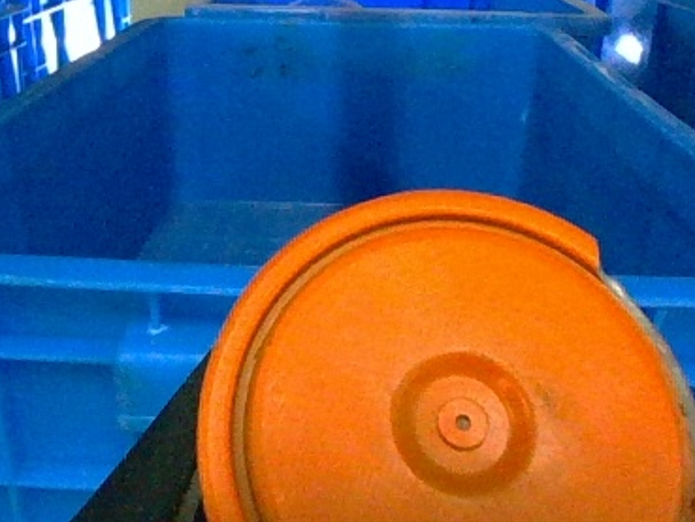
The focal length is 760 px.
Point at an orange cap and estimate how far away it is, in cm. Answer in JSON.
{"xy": [451, 432], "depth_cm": 6.4}
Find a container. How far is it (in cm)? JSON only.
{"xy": [690, 23], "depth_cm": 69.8}
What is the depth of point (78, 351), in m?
0.216
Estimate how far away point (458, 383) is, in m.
0.065
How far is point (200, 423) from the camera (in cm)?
6.6
